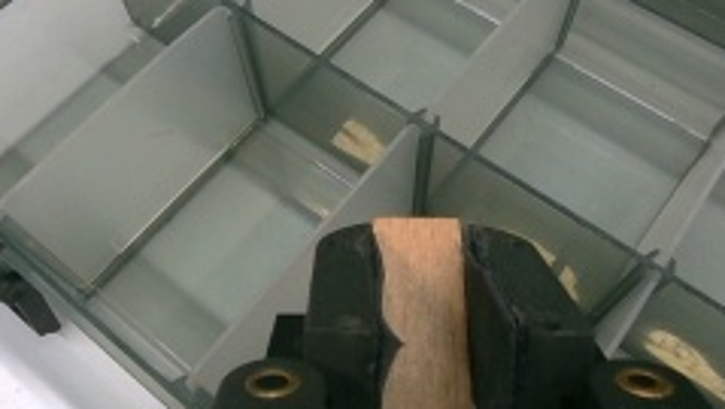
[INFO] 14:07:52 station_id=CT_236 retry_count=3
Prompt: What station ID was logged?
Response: The logged station ID is CT_236.

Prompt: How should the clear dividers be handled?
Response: Move slowly around the thin dividers and avoid knocking or pressing on them.

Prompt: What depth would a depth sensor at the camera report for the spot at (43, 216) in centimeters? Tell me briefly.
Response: It's 12.5 centimeters away.

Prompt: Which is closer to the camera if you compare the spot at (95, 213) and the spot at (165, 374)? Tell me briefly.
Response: It looks like the spot at (165, 374) is nearer.

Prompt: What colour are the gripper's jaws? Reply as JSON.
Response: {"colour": "black"}

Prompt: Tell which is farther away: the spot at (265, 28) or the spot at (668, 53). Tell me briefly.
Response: Looks like the spot at (668, 53).

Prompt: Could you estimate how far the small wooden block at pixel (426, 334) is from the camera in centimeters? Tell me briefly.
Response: The small wooden block at pixel (426, 334) sits about 9.0 centimeters away.

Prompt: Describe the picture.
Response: A black gripper holds a piece of wood above a clear tray divided into compartments.

